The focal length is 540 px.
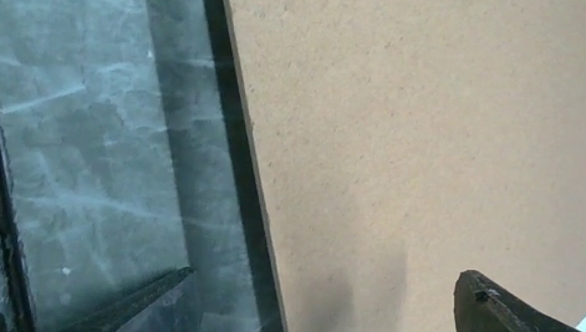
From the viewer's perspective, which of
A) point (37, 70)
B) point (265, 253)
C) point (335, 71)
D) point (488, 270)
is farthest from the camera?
point (488, 270)

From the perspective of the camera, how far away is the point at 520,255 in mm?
236

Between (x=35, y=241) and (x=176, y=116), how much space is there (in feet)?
0.144

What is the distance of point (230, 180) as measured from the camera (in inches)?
6.17

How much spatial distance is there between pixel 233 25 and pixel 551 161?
17.9cm

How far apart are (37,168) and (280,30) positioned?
0.207 ft

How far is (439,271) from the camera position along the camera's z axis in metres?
0.194

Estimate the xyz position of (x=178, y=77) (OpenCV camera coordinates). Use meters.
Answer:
(-0.028, -0.022, 0.140)

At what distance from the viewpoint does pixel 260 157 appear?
0.135 metres

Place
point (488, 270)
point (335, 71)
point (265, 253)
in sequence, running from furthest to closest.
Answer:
point (488, 270) → point (265, 253) → point (335, 71)

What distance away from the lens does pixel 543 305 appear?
0.846 feet

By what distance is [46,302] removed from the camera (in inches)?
5.11

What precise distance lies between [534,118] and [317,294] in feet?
0.433

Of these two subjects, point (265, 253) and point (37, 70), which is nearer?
point (37, 70)

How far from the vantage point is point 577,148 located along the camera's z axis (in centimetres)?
25.7

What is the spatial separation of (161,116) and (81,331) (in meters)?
0.059

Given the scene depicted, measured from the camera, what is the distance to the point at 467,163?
0.196 metres

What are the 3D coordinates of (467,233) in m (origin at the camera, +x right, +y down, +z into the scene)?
(0.068, 0.026, 0.203)

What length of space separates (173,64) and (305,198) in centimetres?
4.7

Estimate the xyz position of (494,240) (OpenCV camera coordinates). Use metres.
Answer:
(0.085, 0.031, 0.217)

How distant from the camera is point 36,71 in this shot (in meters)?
0.120

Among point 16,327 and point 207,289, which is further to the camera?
point 207,289

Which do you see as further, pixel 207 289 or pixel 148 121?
pixel 207 289
